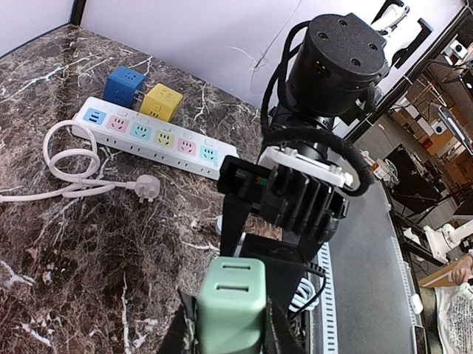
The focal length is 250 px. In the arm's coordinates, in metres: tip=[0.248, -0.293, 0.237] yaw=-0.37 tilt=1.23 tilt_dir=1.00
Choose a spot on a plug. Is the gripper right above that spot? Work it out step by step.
Plug: pixel (146, 187)
Where the gripper would land: (236, 312)
Offset right in the picture ≈ -0.030 m
Offset up in the picture ≈ 0.203 m
Picture right, in the arm's axes = (cos(yaw), sin(yaw)) = (cos(-0.37), sin(-0.37)) = (0.932, -0.362)
Picture up, in the arm's axes = (-sin(yaw), cos(yaw)) = (0.362, 0.932)
Move = offset right × picture right + offset up × picture up = -0.030 × (0.932, -0.362) + 0.203 × (0.362, 0.932) = (0.046, 0.200) m
Target = tip + move = (0.248, -0.293) + (0.046, 0.200) = (0.294, -0.093) m
Length of the move = √(0.046² + 0.200²) = 0.205 m
Lined up (within 0.02 m)? 0.205 ≥ 0.02, so no
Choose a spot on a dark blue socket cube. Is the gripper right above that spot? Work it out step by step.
Dark blue socket cube: pixel (126, 81)
Where the gripper would land: (236, 312)
Offset right in the picture ≈ -0.132 m
Offset up in the picture ≈ 0.390 m
Picture right, in the arm's axes = (cos(yaw), sin(yaw)) = (cos(-0.37), sin(-0.37)) = (0.932, -0.362)
Picture up, in the arm's axes = (-sin(yaw), cos(yaw)) = (0.362, 0.932)
Move = offset right × picture right + offset up × picture up = -0.132 × (0.932, -0.362) + 0.390 × (0.362, 0.932) = (0.018, 0.411) m
Target = tip + move = (0.248, -0.293) + (0.018, 0.411) = (0.266, 0.118) m
Length of the move = √(0.018² + 0.411²) = 0.411 m
Lined up (within 0.02 m)? 0.411 ≥ 0.02, so no
